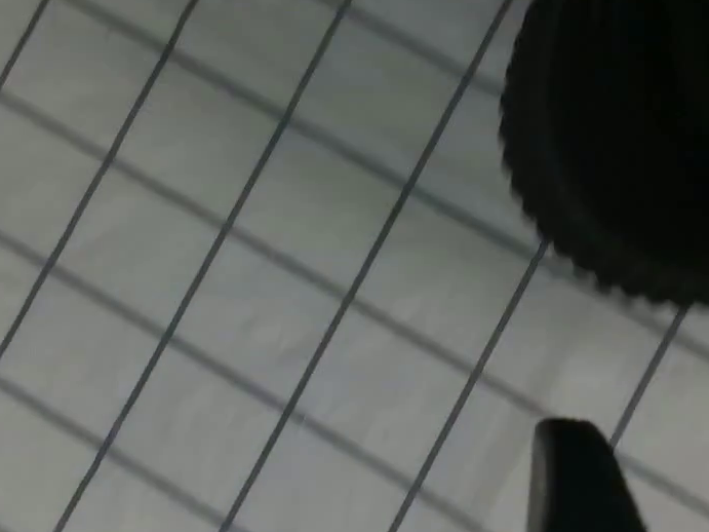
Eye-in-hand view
From this vantage point, how far off is the surface at column 449, row 96, in centimeters? Just the number.

31.2

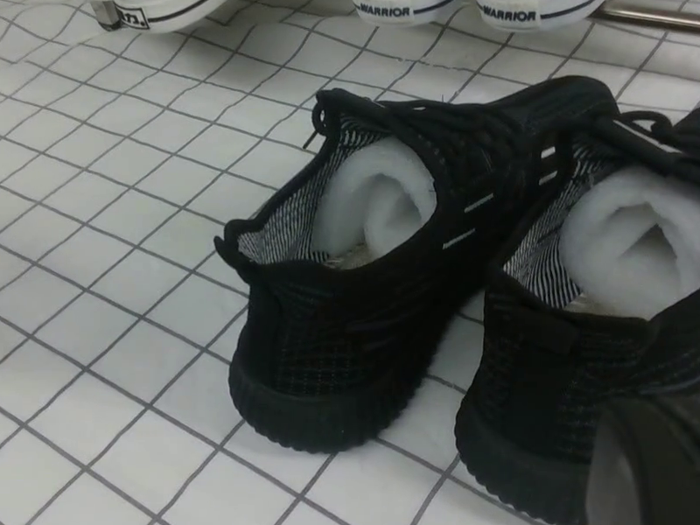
From this vantage point, how far off is the surface at column 463, row 289, in centimeters? Just the number.

36.6

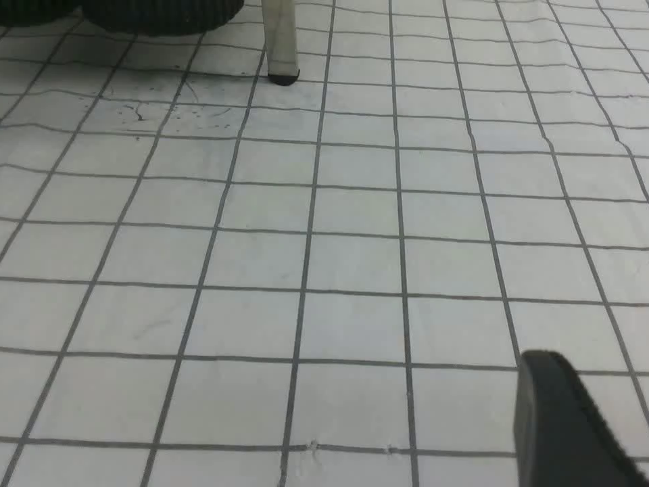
From this vantage point, how far off is the surface at column 130, row 429, in centimeters? Just the number.

22.7

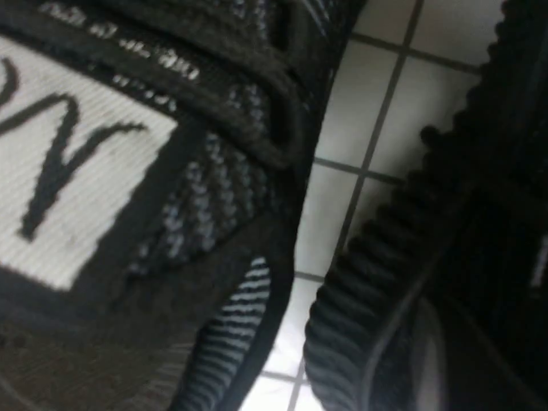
From this vantage point, how far off is the surface at column 438, row 64, in centimeters? Just the number.

17.4

